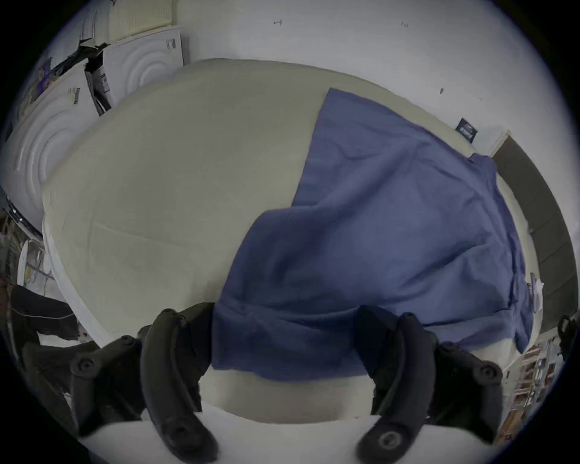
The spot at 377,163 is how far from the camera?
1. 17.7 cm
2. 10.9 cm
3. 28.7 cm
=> 1
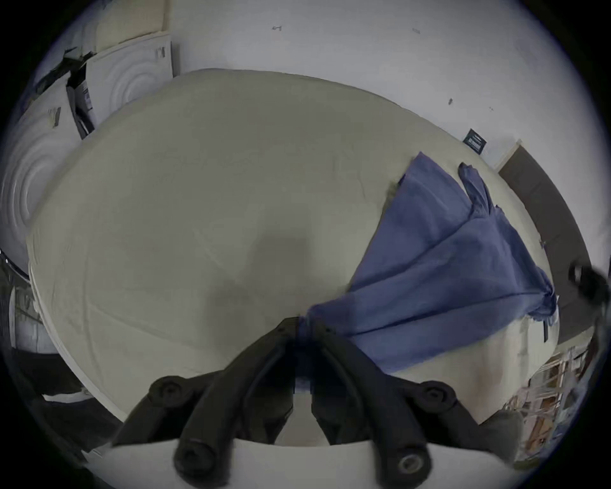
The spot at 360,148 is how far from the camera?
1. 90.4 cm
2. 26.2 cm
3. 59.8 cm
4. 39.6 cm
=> 2
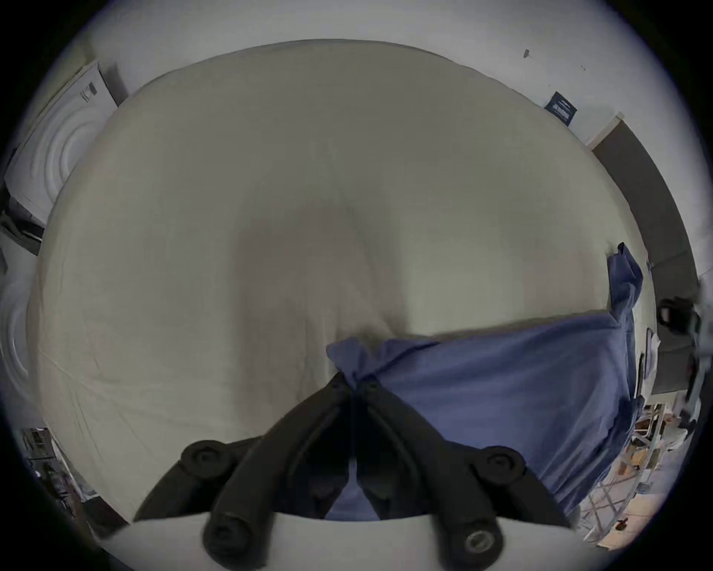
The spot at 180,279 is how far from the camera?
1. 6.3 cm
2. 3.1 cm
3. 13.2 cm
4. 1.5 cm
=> 3
